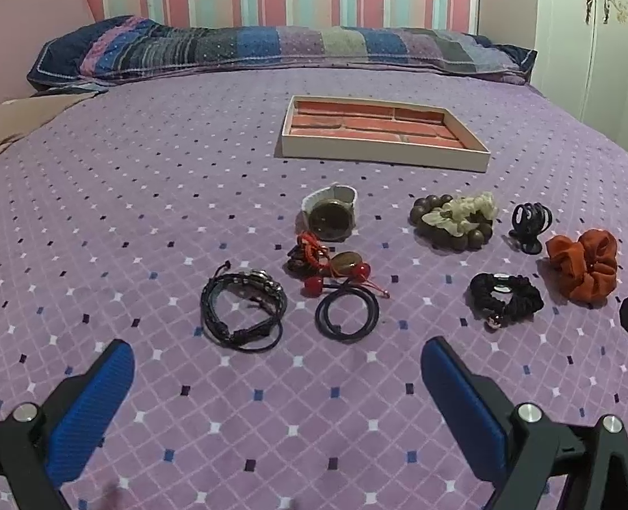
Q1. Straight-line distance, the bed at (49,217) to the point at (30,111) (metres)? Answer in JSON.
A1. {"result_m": 0.773}

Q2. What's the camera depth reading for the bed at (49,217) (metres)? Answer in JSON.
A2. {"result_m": 0.355}

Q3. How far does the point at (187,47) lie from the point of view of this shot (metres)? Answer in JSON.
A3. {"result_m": 1.098}

